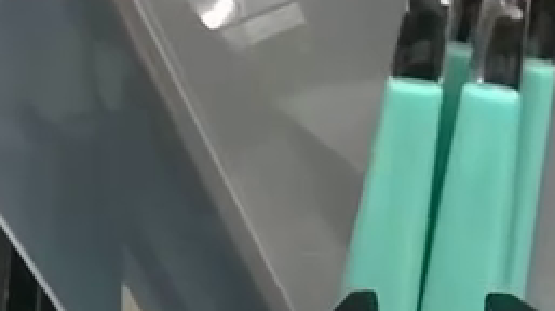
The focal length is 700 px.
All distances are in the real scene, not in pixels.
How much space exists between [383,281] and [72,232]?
0.184 ft

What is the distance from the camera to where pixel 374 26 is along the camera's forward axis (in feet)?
0.468

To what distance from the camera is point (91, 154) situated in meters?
0.140

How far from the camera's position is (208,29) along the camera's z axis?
0.154 m

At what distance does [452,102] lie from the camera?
0.384ft

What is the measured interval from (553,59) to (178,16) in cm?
8.0

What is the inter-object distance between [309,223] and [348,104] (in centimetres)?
3.3

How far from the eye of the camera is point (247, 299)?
174 millimetres

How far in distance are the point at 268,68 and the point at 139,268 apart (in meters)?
0.050

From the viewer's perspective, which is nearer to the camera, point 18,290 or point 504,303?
point 504,303

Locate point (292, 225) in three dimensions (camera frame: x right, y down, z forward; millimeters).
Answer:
(4, 17, 171)

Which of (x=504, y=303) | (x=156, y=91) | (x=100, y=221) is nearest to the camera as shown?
(x=504, y=303)

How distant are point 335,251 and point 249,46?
2.11 inches

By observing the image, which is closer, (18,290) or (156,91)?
(18,290)

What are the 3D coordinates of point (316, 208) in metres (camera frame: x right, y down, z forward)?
(0.010, 0.013, 0.166)

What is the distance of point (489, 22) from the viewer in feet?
0.362

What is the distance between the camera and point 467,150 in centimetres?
11.4

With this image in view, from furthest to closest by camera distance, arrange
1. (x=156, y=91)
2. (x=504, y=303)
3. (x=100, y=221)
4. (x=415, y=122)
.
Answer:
(x=156, y=91), (x=100, y=221), (x=415, y=122), (x=504, y=303)

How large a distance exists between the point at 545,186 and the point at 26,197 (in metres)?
0.102

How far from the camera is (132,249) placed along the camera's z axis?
14.2 cm

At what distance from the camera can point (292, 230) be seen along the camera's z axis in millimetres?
171

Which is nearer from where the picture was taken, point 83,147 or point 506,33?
point 506,33

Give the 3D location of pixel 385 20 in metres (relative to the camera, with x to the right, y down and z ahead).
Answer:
(0.022, -0.027, 0.141)
